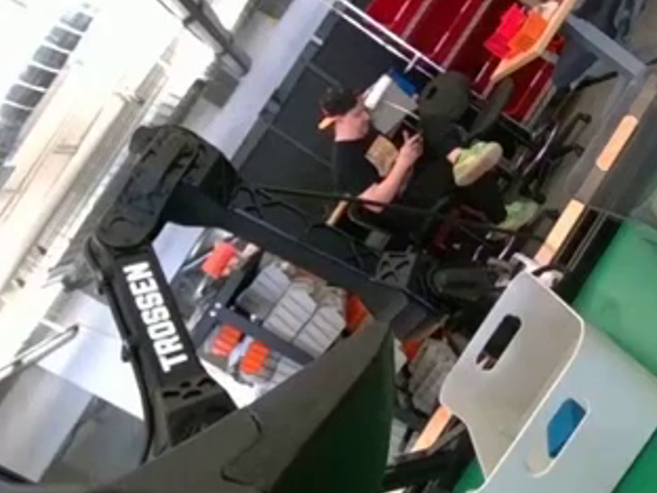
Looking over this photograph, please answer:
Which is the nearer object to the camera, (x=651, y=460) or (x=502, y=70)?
(x=651, y=460)

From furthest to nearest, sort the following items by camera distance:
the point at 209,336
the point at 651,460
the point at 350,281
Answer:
the point at 209,336, the point at 350,281, the point at 651,460

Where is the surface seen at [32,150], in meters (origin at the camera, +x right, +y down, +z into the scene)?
(-1.534, -0.515, 3.978)

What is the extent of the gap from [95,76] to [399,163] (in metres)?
1.834

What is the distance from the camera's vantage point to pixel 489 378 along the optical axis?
0.579 meters

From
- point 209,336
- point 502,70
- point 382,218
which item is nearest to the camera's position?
point 502,70

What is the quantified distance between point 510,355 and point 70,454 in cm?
429.3

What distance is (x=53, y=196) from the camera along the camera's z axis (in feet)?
13.442

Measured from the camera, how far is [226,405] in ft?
1.713

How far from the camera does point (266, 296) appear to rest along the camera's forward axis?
8.814 ft

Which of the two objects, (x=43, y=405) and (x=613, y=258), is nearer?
(x=613, y=258)

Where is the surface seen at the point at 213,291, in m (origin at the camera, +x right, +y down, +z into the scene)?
(-0.409, 0.168, 2.679)

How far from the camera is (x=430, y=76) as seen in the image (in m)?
3.563

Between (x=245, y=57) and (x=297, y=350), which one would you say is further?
(x=245, y=57)

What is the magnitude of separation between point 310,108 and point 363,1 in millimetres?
669

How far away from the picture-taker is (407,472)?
64.4 centimetres

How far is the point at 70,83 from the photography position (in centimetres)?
390.6

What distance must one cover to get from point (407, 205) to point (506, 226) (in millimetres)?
478

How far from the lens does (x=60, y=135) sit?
400.8 centimetres

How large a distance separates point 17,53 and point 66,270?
1277mm

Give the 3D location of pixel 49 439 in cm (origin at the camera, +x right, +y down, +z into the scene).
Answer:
(-158.7, 112.6, 438.9)

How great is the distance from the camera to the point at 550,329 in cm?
56.8

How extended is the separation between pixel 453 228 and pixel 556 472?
2836 mm
